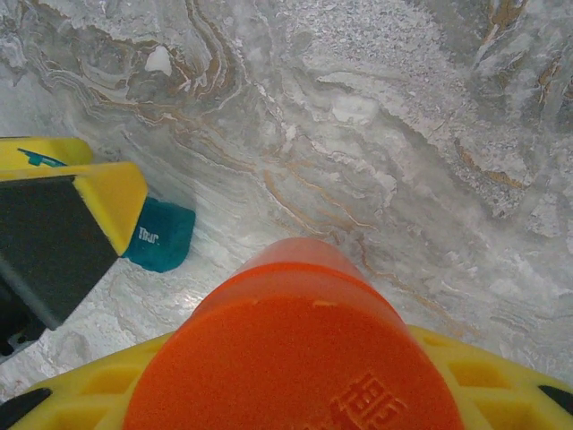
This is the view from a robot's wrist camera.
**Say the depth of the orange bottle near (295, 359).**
0.051 m

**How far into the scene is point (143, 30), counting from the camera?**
0.232 m

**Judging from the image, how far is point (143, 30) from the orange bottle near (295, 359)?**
0.251 m

